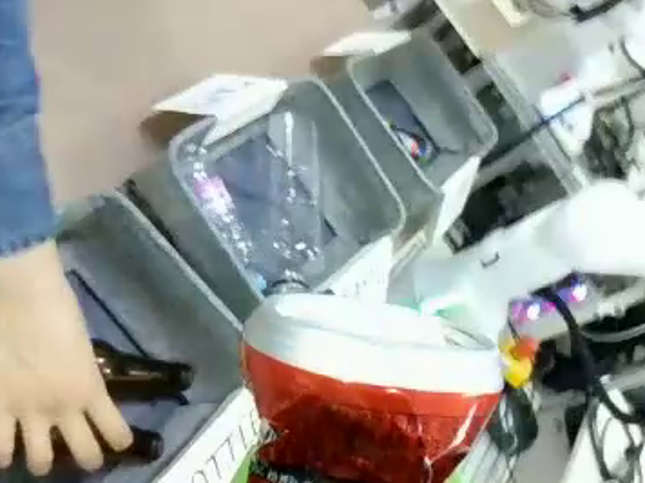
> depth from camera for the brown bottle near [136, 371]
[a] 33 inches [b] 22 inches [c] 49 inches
[b] 22 inches
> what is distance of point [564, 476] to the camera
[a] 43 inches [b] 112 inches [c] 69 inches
[a] 43 inches
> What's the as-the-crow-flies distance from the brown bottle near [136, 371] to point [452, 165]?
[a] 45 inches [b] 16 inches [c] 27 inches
[c] 27 inches
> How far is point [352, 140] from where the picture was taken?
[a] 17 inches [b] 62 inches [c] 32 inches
[c] 32 inches
